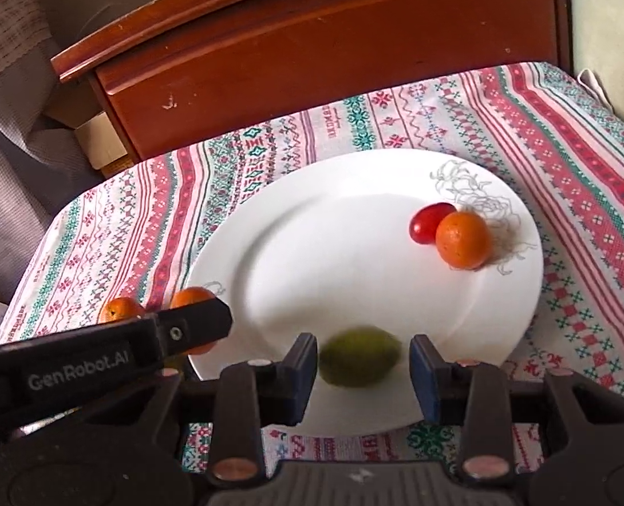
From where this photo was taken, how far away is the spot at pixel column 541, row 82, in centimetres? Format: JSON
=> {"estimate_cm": 32.6}
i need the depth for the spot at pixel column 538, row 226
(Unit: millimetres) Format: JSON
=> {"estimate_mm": 222}
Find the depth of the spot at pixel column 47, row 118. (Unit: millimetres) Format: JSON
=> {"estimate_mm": 515}
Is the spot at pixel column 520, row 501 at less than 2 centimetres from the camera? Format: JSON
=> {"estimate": false}
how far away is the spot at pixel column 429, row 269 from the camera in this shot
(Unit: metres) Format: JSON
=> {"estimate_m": 0.224}
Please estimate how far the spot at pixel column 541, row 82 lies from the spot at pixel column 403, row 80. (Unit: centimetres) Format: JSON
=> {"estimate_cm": 13.0}
